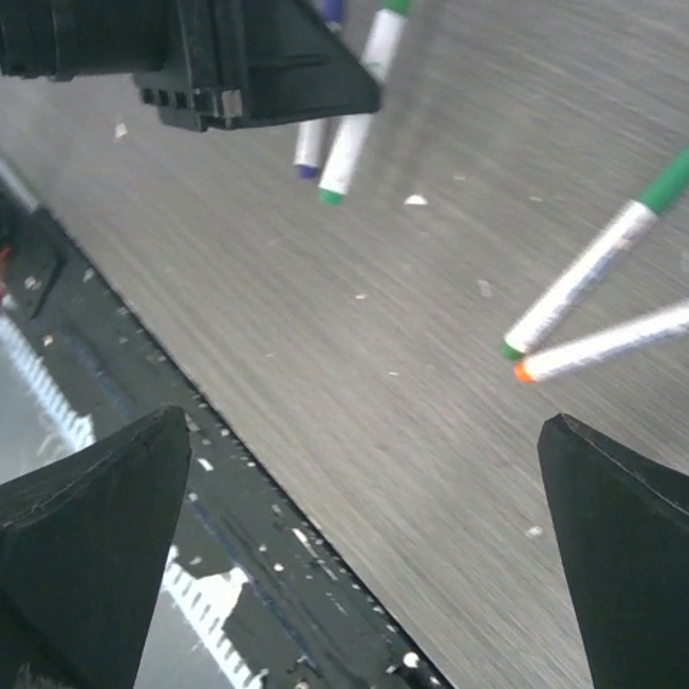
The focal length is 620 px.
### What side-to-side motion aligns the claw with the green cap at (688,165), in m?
right: 0.138 m

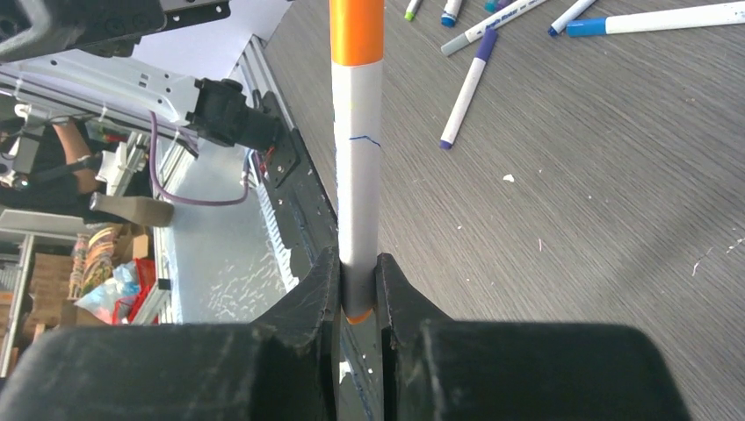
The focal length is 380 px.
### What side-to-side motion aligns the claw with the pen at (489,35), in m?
right: 0.122 m

